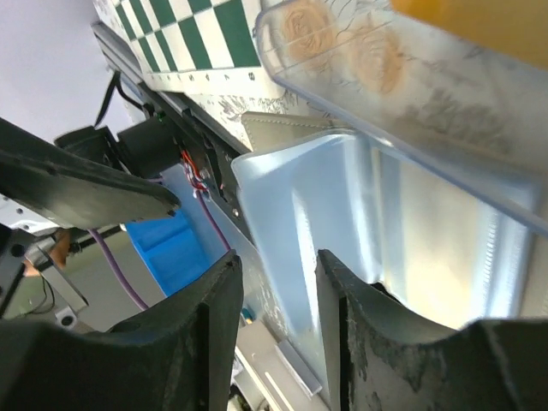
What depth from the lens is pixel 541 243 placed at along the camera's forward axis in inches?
4.76

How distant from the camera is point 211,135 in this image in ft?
1.178

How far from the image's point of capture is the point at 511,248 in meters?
0.130

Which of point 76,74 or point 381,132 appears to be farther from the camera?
point 76,74

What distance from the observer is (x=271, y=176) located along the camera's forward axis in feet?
0.562

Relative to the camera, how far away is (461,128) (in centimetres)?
12.6

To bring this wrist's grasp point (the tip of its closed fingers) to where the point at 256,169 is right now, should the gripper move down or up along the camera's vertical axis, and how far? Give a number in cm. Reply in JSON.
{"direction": "up", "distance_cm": 3.6}

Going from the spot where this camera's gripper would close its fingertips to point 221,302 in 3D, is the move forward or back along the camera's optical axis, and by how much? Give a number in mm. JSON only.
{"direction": "back", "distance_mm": 50}

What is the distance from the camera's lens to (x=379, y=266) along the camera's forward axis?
208mm

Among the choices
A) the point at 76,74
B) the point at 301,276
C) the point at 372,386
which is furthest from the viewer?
the point at 76,74

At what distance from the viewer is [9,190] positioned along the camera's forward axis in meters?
0.151

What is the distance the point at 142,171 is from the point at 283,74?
10.89 inches

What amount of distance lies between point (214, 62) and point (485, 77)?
0.199 metres

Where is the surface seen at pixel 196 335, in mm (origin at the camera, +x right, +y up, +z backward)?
(-16, -26, -74)

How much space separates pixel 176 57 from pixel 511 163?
29.0 centimetres

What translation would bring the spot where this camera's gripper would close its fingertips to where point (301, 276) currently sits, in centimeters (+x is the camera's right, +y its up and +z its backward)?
(1.3, -1.9, -5.2)

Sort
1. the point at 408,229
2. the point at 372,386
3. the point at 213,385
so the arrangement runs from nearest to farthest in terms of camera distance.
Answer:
the point at 372,386
the point at 213,385
the point at 408,229

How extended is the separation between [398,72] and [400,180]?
0.152 feet

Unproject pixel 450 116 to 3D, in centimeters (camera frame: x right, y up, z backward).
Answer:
(6.1, 3.1, -12.7)

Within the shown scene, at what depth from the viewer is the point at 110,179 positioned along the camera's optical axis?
13.8 cm

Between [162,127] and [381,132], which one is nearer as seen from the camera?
[381,132]

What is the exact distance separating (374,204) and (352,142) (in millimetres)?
34

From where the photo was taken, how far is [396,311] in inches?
3.33

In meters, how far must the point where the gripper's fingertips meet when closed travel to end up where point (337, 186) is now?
0.053

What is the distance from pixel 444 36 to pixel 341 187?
84mm

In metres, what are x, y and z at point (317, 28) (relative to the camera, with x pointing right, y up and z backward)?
(0.019, 0.077, -0.161)

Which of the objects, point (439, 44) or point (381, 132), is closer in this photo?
point (439, 44)
